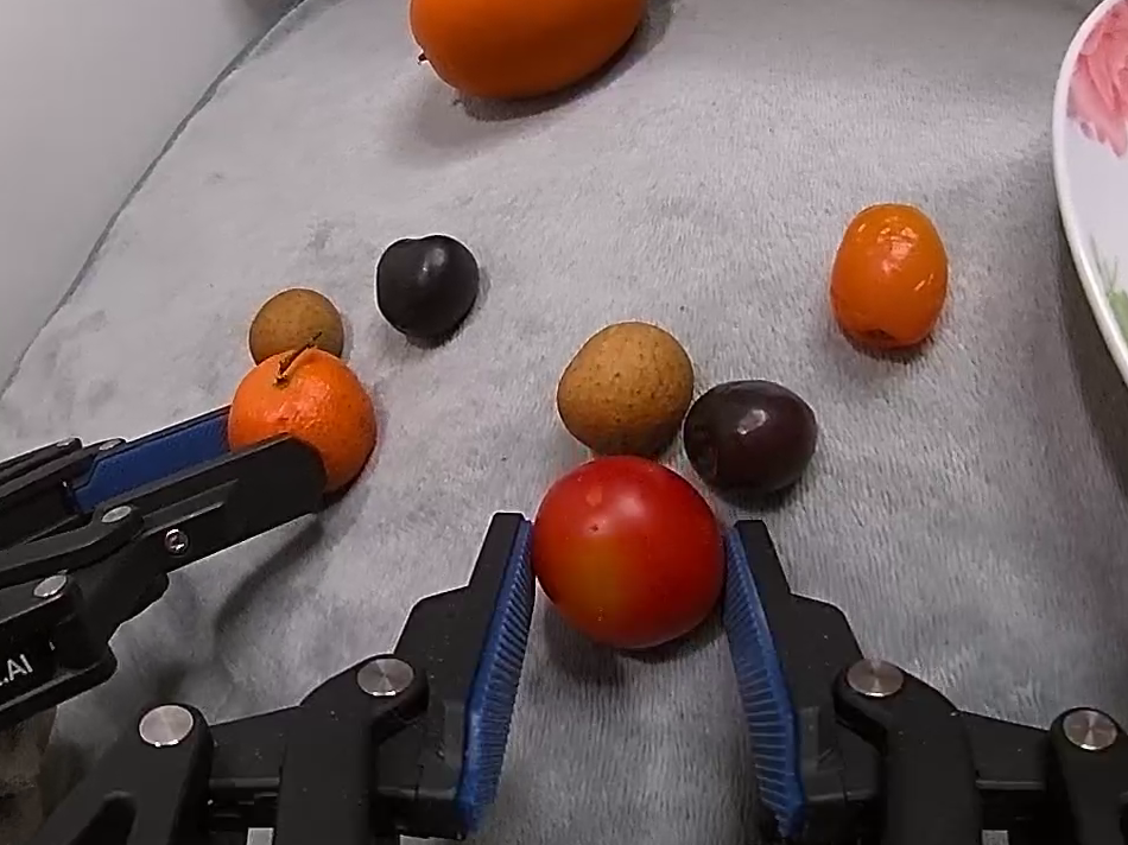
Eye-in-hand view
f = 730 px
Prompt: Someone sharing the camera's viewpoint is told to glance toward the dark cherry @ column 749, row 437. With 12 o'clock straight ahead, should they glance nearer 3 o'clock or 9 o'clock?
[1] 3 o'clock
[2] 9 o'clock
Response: 1

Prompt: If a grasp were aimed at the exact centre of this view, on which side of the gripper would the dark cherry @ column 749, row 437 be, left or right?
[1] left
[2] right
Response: 2

